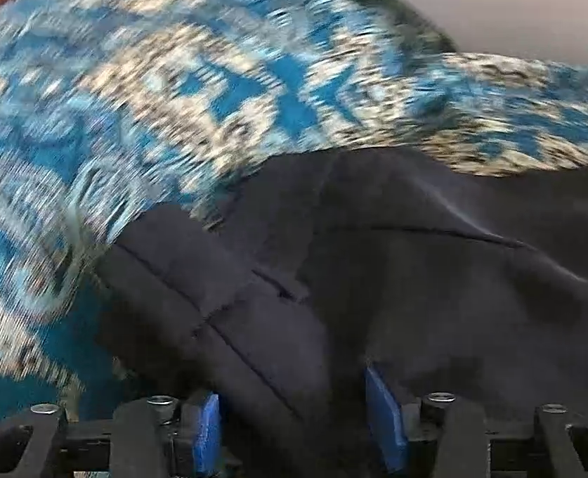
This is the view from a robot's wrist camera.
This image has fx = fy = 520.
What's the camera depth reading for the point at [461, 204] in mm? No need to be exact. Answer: 212 mm.
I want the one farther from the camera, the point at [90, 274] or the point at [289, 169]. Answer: The point at [289, 169].
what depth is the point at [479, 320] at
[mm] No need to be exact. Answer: 161 mm.
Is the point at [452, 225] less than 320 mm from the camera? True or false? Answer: True.
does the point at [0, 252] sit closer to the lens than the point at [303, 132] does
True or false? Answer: True.
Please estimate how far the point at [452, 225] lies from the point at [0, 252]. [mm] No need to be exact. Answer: 177 mm.
